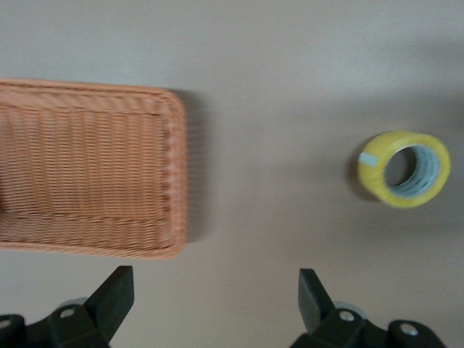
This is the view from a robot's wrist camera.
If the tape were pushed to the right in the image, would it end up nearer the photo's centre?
No.
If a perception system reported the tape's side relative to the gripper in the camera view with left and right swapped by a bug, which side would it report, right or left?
Left.
